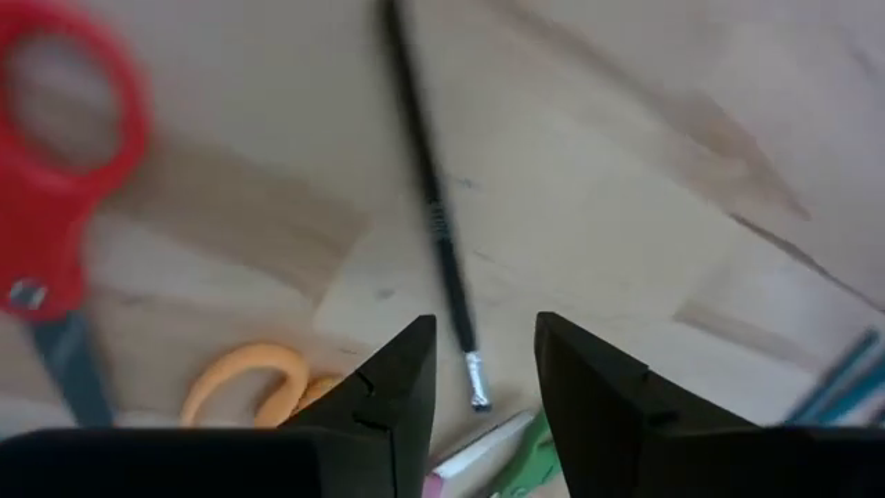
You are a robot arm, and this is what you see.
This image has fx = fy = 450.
tool tip to the red scissors at (57, 140):
0.100 metres
the thin black brush at (432, 208) separation from fingertips:
0.036 metres
